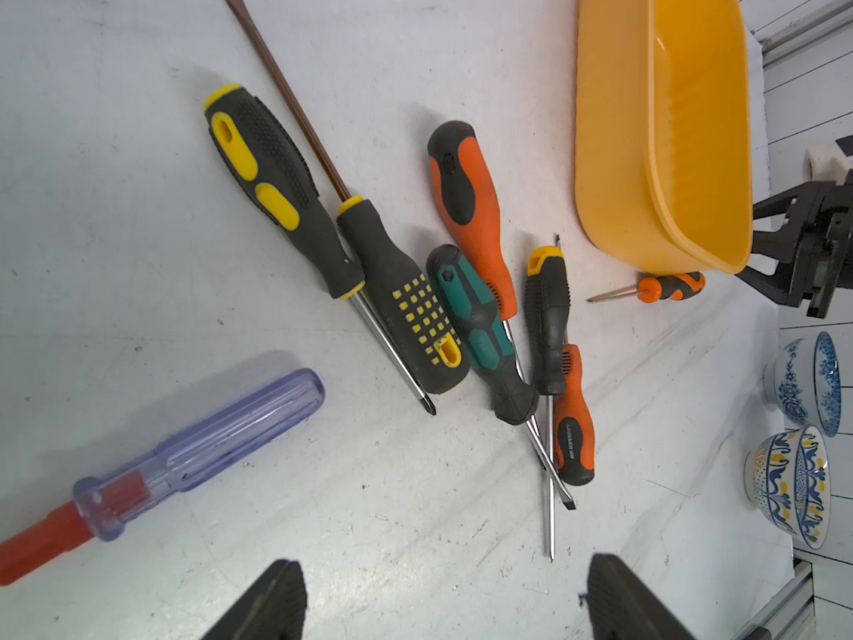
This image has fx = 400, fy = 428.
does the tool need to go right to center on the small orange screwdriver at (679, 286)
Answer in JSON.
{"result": true}
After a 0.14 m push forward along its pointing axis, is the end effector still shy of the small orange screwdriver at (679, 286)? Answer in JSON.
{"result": true}
